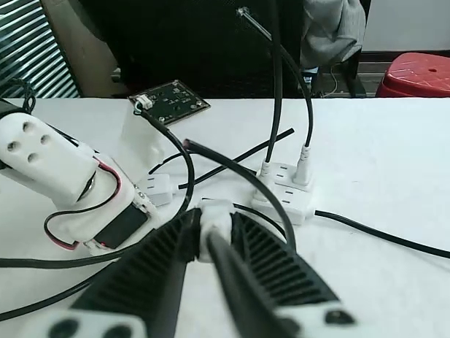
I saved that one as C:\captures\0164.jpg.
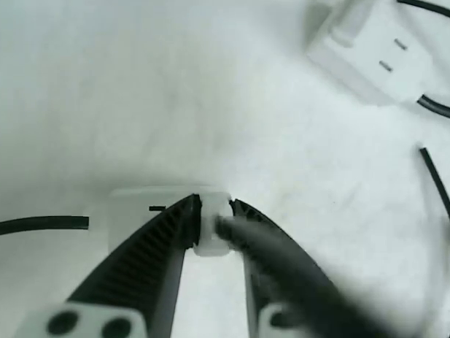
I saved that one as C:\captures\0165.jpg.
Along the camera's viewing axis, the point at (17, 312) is 14.4 cm out.
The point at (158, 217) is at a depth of 11.5 cm.
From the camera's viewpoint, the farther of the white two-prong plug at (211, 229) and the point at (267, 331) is the white two-prong plug at (211, 229).
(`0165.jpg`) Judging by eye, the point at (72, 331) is 6.9 cm from the camera.
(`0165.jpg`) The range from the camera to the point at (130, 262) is 9.5 cm.
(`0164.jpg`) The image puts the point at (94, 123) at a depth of 44.7 cm.
